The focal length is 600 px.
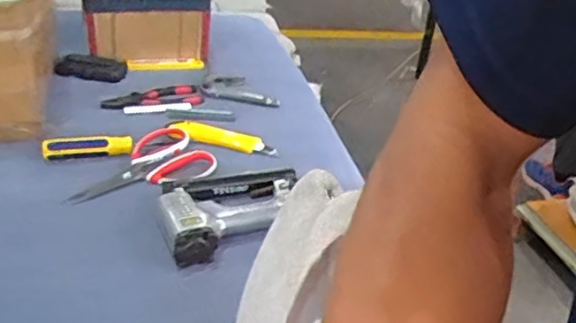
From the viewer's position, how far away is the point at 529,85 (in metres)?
0.259

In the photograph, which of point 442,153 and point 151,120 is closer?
point 442,153

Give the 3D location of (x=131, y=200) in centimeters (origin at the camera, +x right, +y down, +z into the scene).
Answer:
(-18.9, 4.7, 72.5)

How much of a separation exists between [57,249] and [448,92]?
511 millimetres

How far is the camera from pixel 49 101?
0.853 metres

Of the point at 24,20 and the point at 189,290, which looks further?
the point at 24,20

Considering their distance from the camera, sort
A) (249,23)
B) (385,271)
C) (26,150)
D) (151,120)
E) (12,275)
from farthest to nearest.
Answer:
(249,23)
(151,120)
(26,150)
(12,275)
(385,271)

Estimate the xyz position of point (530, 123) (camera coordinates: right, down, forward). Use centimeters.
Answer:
(10.7, -1.7, 26.6)

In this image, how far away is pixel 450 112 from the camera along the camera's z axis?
0.273 meters

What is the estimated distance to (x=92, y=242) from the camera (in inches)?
25.73

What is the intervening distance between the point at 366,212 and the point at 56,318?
416 millimetres

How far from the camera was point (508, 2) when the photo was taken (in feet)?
0.842

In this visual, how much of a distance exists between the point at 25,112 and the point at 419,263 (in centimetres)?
70.8

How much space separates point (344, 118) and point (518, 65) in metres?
2.443

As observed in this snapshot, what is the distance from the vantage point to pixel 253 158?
0.863 m

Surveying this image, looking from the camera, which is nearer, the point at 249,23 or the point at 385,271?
the point at 385,271

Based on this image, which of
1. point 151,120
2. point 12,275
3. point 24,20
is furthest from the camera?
point 151,120

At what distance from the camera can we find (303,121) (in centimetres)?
96.0

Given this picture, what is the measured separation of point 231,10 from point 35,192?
1.663 meters

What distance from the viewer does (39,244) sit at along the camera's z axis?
661 mm

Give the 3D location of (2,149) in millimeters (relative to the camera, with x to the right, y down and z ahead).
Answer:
(-372, -16, 783)

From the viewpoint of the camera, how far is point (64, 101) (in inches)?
34.56

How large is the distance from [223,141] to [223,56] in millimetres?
255
